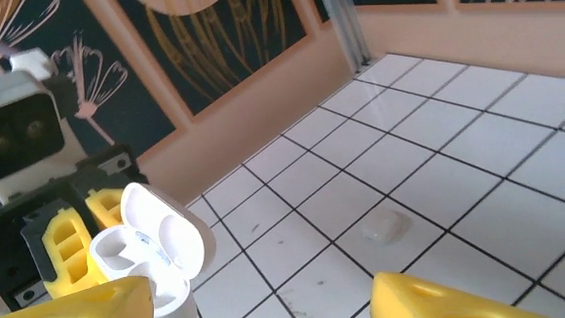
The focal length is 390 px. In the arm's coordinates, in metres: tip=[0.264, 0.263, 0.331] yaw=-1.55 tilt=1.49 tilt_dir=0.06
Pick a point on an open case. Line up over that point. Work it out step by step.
Open case: at (147, 256)
Where the gripper would land: below the picture
Error right in the picture ≈ -0.061 m
Error up in the picture ≈ 0.053 m
Picture right, in the arm's axes = (cos(yaw), sin(yaw)) = (cos(-1.55), sin(-1.55)) = (0.021, -1.000)
Picture up, in the arm's axes = (-sin(yaw), cos(yaw)) = (1.000, 0.021)
Move = error right × picture right + error up × picture up = -0.061 × (0.021, -1.000) + 0.053 × (1.000, 0.021) = (0.052, 0.062) m
Goal = tip + move = (0.264, 0.263) + (0.052, 0.062) = (0.316, 0.325) m
Distance to move = √(0.052² + 0.062²) = 0.081 m
Lined up before moving (within 0.02 m)? 0.081 ≥ 0.02, so no
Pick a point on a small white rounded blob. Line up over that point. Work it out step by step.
Small white rounded blob: at (385, 226)
Where the gripper would land: below the picture
Error right in the picture ≈ 0.034 m
Error up in the picture ≈ 0.306 m
Picture right, in the arm's axes = (cos(yaw), sin(yaw)) = (cos(-1.55), sin(-1.55)) = (0.021, -1.000)
Picture up, in the arm's axes = (-sin(yaw), cos(yaw)) = (1.000, 0.021)
Move = error right × picture right + error up × picture up = 0.034 × (0.021, -1.000) + 0.306 × (1.000, 0.021) = (0.307, -0.028) m
Goal = tip + move = (0.264, 0.263) + (0.307, -0.028) = (0.571, 0.235) m
Distance to move = √(0.307² + (-0.028)²) = 0.308 m
Lined up before moving (within 0.02 m)? 0.308 ≥ 0.02, so no
